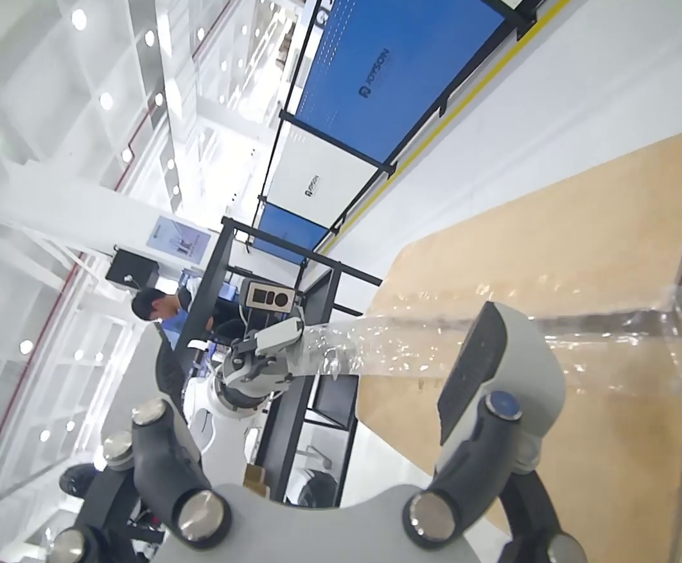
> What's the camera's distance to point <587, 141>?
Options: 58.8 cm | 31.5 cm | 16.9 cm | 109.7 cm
109.7 cm
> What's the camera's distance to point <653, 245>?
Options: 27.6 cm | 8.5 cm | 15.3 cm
15.3 cm
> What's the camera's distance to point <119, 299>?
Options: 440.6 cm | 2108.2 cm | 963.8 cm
440.6 cm
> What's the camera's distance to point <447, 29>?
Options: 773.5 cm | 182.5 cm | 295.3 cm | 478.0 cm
182.5 cm
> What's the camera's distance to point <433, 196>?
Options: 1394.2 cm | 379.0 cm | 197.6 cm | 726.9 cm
197.6 cm
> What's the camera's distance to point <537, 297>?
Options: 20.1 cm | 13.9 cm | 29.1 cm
20.1 cm
